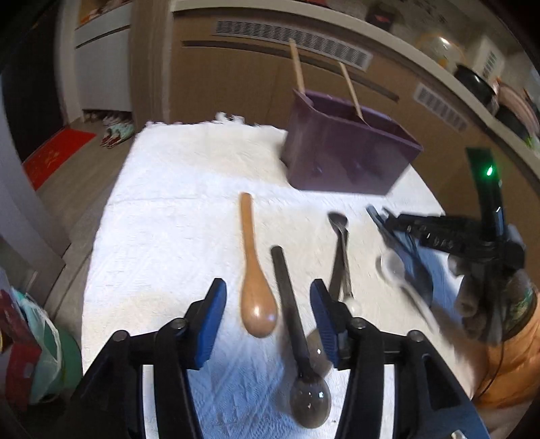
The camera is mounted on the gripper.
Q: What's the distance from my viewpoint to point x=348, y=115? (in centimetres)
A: About 24.4 cm.
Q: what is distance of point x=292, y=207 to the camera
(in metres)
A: About 0.234 m.
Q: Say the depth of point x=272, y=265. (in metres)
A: About 0.186 m.
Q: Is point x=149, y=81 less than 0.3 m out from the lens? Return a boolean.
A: False
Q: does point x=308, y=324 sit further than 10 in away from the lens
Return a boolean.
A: False
